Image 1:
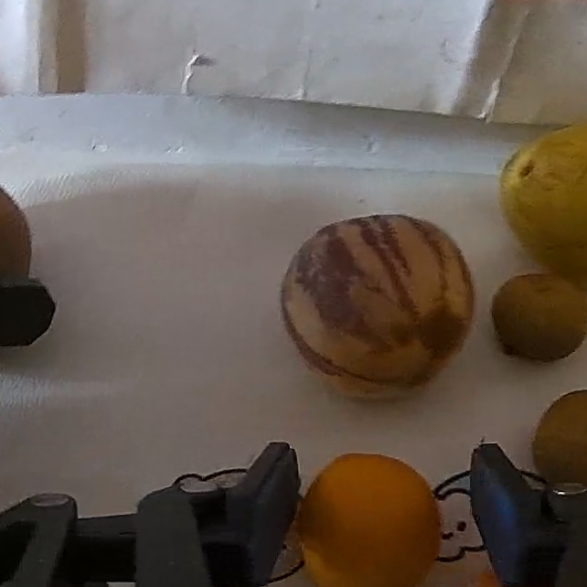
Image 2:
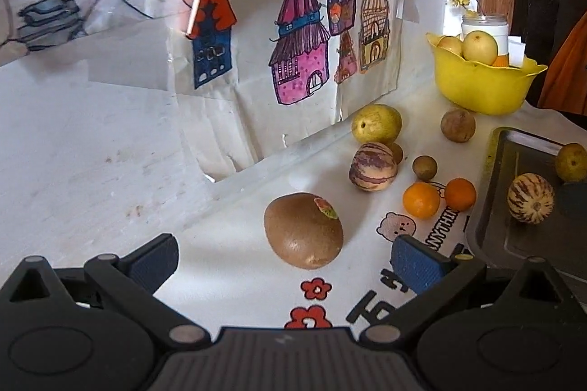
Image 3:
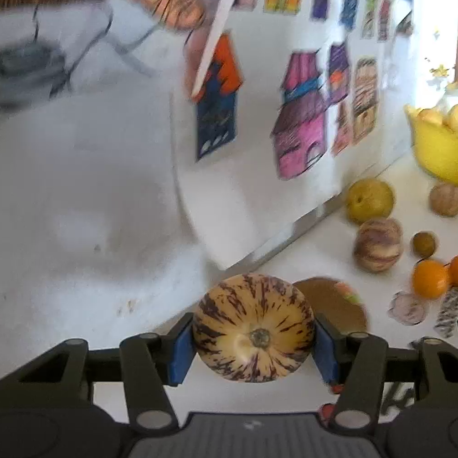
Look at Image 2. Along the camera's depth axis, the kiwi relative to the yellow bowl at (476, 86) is closer.
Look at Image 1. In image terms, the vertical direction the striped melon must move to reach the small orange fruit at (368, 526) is down.
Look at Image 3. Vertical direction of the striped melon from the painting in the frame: down
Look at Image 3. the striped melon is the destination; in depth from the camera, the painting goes closer
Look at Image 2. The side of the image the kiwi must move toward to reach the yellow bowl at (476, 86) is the right.
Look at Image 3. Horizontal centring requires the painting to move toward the left.
